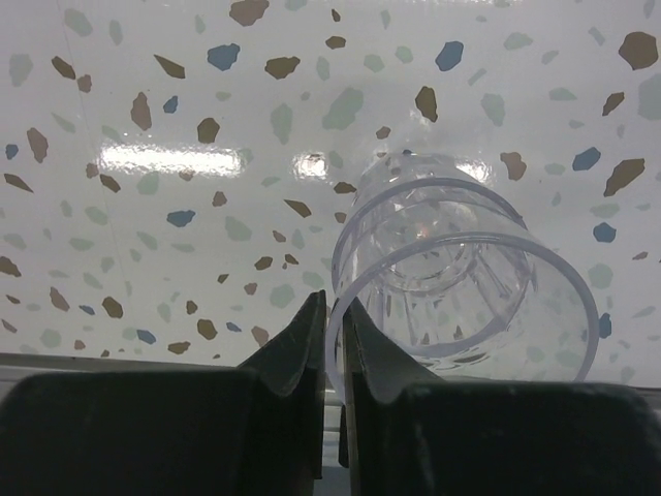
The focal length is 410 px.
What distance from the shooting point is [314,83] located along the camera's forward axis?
0.222 metres

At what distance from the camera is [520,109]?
0.223 meters

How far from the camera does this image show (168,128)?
0.779ft

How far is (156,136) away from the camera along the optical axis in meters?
0.240

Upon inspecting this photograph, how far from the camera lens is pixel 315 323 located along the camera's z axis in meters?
0.114

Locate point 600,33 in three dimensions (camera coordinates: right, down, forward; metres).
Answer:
(0.133, -0.112, 0.204)

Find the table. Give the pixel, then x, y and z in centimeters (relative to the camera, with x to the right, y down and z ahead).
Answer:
(155, 103), at (-10.5, -8.6, 23.2)

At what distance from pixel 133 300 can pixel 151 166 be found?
104mm

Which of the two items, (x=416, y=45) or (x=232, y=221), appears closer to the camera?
(x=416, y=45)

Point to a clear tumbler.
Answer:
(454, 279)

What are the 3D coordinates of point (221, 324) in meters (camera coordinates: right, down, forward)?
(-0.086, 0.052, 0.299)

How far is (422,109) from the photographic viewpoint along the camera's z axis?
225 millimetres

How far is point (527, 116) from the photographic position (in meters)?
0.224

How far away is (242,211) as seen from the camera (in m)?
0.259

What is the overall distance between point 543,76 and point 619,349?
20.3 centimetres

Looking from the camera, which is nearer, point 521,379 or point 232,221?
point 521,379

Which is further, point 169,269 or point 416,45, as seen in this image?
point 169,269

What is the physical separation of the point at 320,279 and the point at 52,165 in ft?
0.604

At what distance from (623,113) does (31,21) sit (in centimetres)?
32.5
